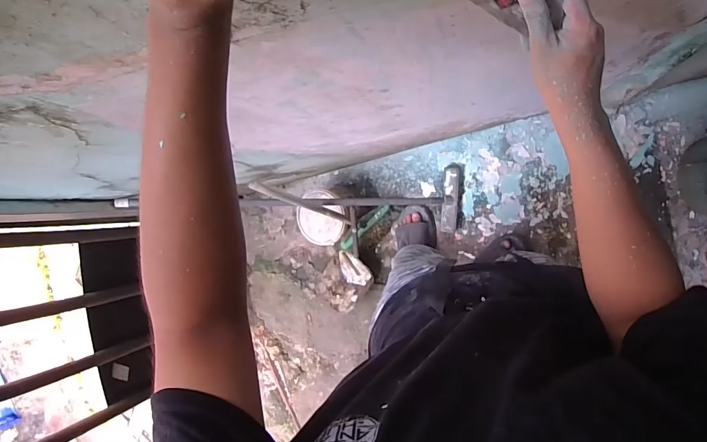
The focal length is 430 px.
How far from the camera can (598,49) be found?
0.28 meters

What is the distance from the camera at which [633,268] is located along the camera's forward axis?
322mm

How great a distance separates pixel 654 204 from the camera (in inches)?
46.66

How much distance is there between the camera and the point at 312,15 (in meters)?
0.33

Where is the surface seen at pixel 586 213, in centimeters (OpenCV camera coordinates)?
(20.9, -0.2, 34.5)

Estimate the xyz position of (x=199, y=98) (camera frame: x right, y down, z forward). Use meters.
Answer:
(-0.094, -0.067, 0.233)

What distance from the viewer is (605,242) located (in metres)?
0.33

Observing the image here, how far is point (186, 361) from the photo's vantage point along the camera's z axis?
29.4 centimetres

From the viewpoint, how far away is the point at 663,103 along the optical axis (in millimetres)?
1128

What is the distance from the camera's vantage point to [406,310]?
60.1cm

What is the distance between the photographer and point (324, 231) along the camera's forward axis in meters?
1.46

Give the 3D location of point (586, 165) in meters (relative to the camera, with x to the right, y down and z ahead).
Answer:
(0.196, -0.043, 0.318)
